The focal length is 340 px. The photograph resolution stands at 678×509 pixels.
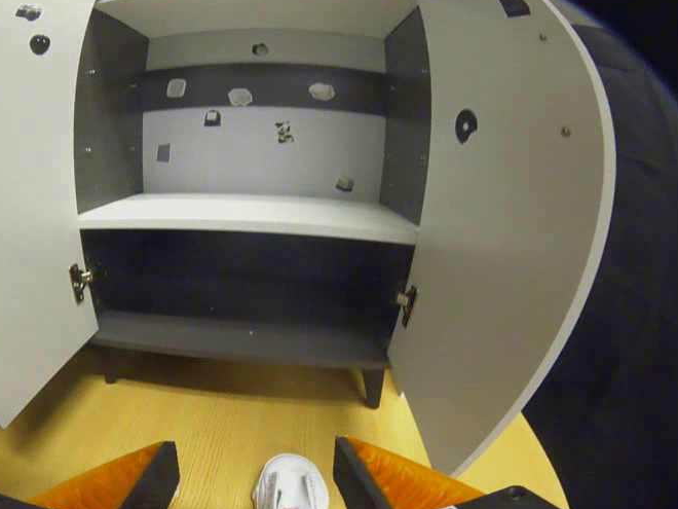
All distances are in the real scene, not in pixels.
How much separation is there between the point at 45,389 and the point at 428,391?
0.607m

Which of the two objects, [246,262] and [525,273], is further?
[246,262]

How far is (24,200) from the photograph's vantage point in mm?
221

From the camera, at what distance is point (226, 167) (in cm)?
61.1

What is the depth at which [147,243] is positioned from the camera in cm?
61.3

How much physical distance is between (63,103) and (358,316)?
23.02 inches

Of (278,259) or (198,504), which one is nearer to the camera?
(198,504)

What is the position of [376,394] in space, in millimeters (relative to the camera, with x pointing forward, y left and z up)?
(489, -72, -251)

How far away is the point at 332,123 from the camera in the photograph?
24.04 inches

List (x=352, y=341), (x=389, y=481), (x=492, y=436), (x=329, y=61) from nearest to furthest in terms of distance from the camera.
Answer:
(x=389, y=481)
(x=492, y=436)
(x=352, y=341)
(x=329, y=61)

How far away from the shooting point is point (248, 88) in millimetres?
562

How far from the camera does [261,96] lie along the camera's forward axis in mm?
572

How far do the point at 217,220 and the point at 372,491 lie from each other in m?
0.347

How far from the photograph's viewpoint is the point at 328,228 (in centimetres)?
38.7

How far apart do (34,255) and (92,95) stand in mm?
304

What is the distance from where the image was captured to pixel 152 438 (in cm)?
33.6

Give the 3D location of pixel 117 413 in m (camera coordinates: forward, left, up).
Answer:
(0.358, 0.327, -0.273)
